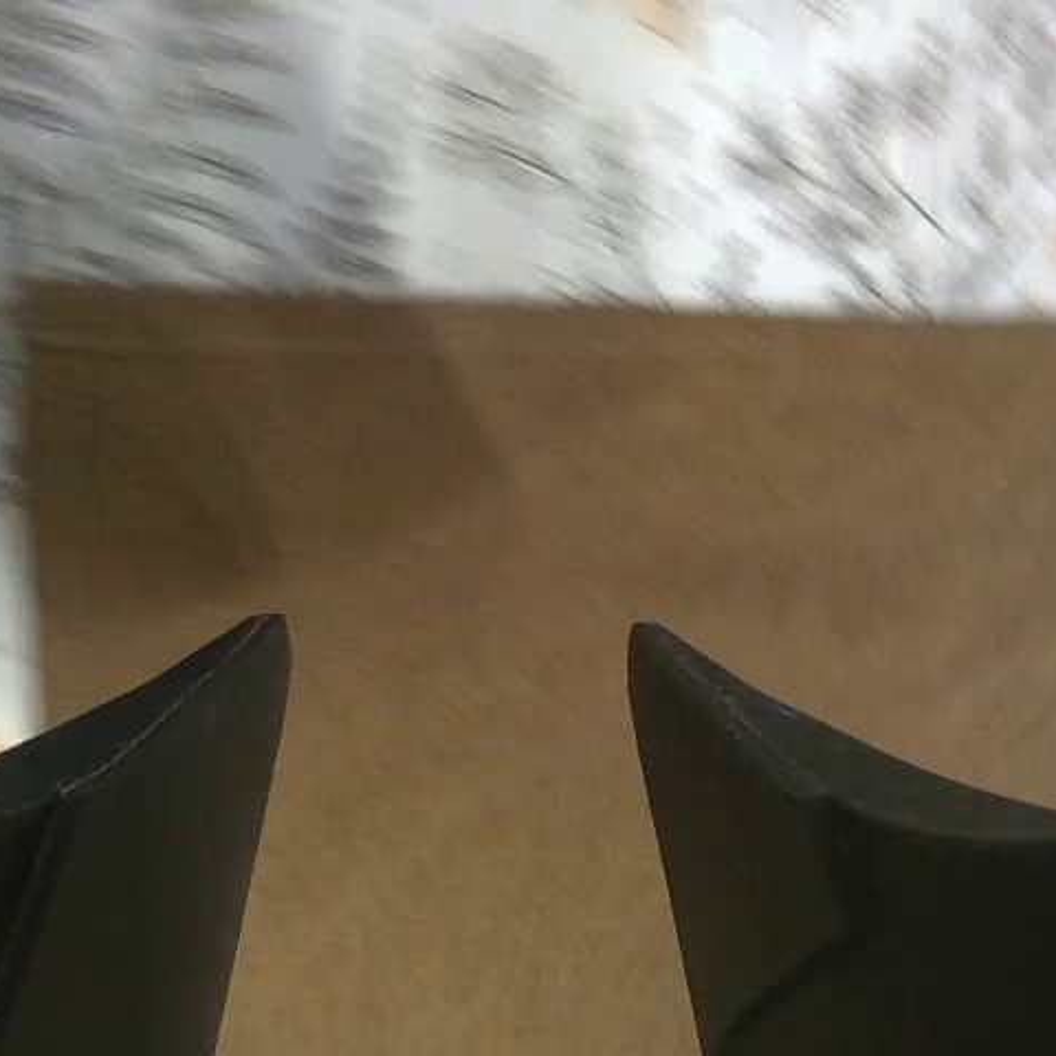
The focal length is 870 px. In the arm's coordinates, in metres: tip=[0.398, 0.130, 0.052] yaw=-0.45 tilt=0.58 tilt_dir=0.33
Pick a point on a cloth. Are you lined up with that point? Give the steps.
Cloth: pixel (942, 159)
Spot straight below the gripper: (388, 557)
Gap right in the picture ≈ 0.127 m
Gap up in the picture ≈ 0.073 m
Picture right, in the arm's axes = (cos(yaw), sin(yaw)) = (cos(-0.45), sin(-0.45)) = (0.900, -0.435)
Picture up, in the arm's axes = (-sin(yaw), cos(yaw)) = (0.435, 0.900)
Move = gap right · picture right + gap up · picture up = 0.127 · (0.900, -0.435) + 0.073 · (0.435, 0.900) = (0.146, 0.010) m
New position = tip + move = (0.398, 0.130) + (0.146, 0.010) = (0.544, 0.140) m
Distance to move = √(0.146² + 0.010²) = 0.146 m
Lined up (within 0.02 m)? 0.146 ≥ 0.02, so no
